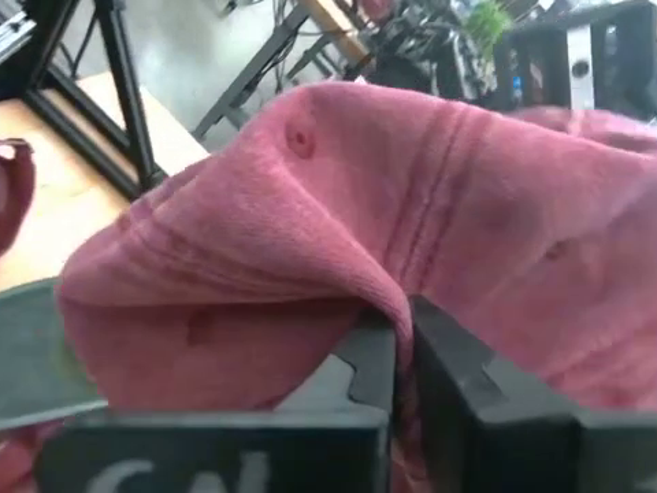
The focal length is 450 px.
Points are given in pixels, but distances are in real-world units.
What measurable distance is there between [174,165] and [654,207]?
2.208ft

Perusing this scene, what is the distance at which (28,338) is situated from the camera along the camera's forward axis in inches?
15.42

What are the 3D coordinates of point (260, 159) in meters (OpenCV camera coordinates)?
(-0.015, -0.020, 0.102)

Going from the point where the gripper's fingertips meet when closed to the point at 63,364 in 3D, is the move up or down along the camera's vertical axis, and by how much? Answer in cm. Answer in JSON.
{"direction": "down", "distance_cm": 8.7}

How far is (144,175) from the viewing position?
0.595 m

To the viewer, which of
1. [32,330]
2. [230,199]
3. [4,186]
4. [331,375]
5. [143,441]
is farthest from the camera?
[4,186]

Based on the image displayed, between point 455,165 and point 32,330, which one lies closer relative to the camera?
point 455,165

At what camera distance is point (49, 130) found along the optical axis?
585 mm

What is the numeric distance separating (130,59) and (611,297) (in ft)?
1.818

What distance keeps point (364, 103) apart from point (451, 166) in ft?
0.088

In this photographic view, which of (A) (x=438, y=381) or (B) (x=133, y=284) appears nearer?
(A) (x=438, y=381)

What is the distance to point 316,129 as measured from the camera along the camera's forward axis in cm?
11.4

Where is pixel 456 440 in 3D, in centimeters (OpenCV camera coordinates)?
(1.9, 2.8, 6.4)

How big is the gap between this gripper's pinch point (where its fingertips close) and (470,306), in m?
0.022

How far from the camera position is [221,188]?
0.334 feet

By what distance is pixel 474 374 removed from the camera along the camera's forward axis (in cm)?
6.6

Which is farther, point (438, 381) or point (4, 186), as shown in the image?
point (4, 186)

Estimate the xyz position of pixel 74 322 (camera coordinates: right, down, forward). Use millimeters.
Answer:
(-67, 20, 120)

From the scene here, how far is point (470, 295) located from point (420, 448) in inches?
1.66

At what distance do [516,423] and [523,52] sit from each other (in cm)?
17.5

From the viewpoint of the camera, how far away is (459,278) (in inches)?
4.42

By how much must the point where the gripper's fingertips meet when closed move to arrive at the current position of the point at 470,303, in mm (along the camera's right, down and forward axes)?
(21, -3, 4)

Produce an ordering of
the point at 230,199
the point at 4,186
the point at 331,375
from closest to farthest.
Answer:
the point at 331,375 → the point at 230,199 → the point at 4,186

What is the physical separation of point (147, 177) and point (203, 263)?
1.785ft

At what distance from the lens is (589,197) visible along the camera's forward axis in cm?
10.8

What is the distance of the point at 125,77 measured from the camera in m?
0.521

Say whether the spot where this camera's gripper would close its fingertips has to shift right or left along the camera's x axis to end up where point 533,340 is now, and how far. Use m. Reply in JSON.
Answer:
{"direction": "right", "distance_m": 0.037}
